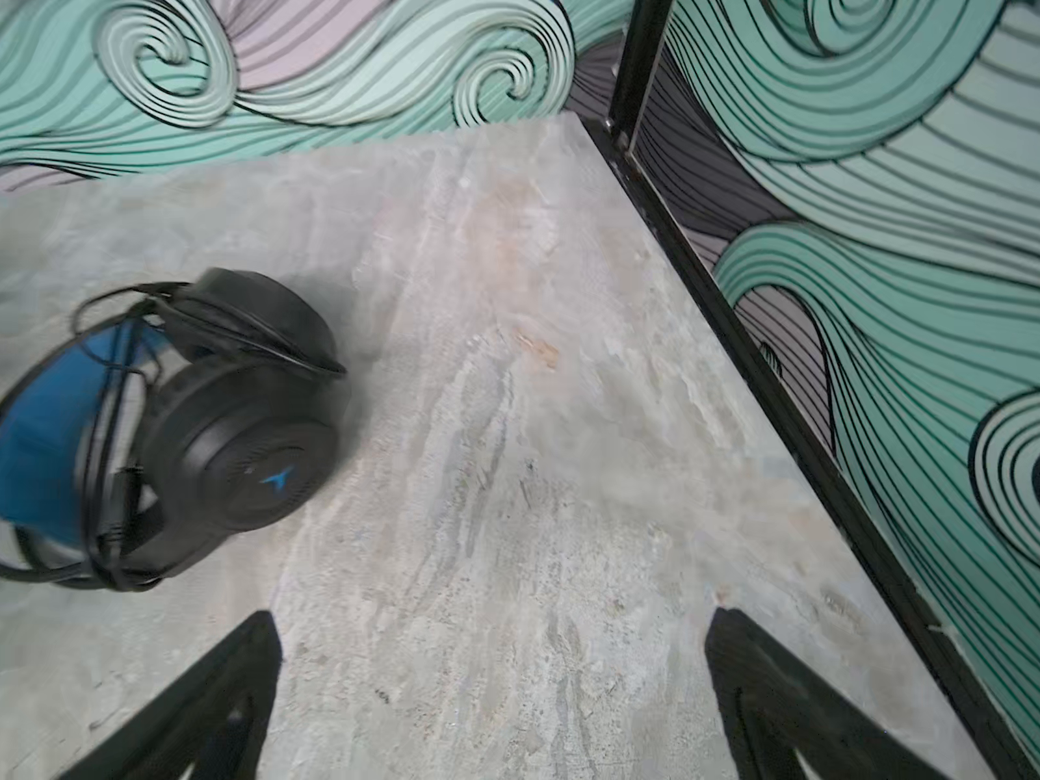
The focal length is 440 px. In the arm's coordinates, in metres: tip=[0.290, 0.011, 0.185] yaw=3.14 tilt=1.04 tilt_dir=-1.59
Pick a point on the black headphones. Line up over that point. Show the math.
Black headphones: pixel (231, 456)
Going straight down, the gripper lands at: (480, 665)
Offset right in the image ≈ -0.127 m
Offset up in the image ≈ 0.083 m
Image right, in the arm's axes = (cos(yaw), sin(yaw)) = (cos(3.14), sin(3.14)) = (-1.000, 0.002)
Image up, in the arm's axes = (-sin(yaw), cos(yaw)) = (-0.002, -1.000)
Move = offset right × image right + offset up × image up = -0.127 × (-1.000, 0.002) + 0.083 × (-0.002, -1.000) = (0.127, -0.083) m
Goal = tip + move = (0.290, 0.011) + (0.127, -0.083) = (0.417, -0.072) m
Distance to move = √(0.127² + (-0.083)²) = 0.152 m
Lined up already (within 0.02 m)? 0.152 ≥ 0.02, so no
